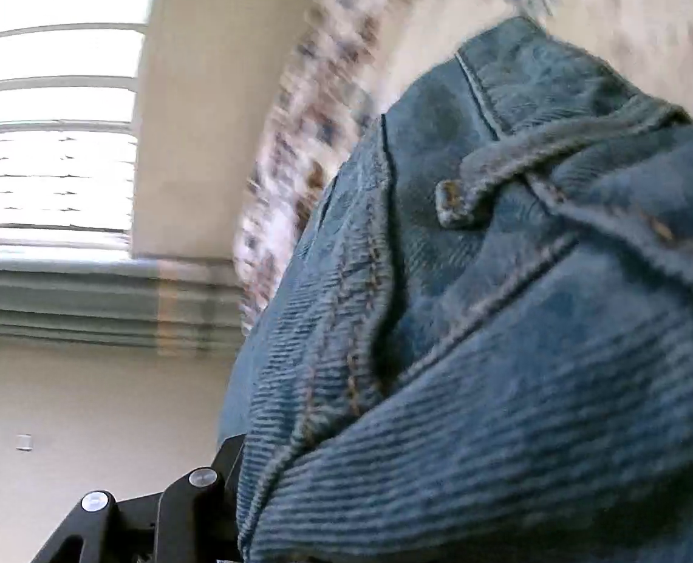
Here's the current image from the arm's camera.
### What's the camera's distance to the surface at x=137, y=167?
Around 1.16 metres.

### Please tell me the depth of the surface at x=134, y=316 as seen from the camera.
It's roughly 1.48 metres from the lens.

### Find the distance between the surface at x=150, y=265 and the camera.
I'd say 1.40 metres.

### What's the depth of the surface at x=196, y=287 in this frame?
Maybe 1.53 metres.

